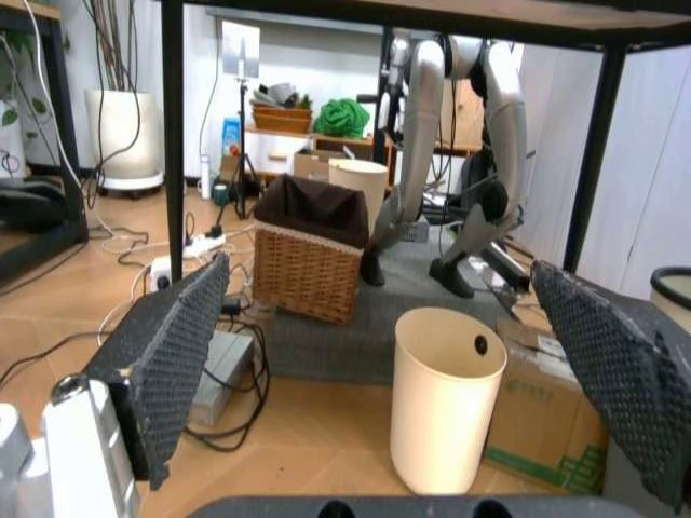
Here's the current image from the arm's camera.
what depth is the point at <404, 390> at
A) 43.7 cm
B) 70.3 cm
B) 70.3 cm
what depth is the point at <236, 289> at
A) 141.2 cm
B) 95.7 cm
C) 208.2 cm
A) 141.2 cm
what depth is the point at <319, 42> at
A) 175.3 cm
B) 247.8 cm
B) 247.8 cm
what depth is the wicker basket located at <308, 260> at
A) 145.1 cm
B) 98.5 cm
B) 98.5 cm
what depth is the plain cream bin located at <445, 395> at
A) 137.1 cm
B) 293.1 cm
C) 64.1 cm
C) 64.1 cm
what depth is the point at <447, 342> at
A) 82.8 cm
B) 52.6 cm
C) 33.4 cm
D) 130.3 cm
A) 82.8 cm
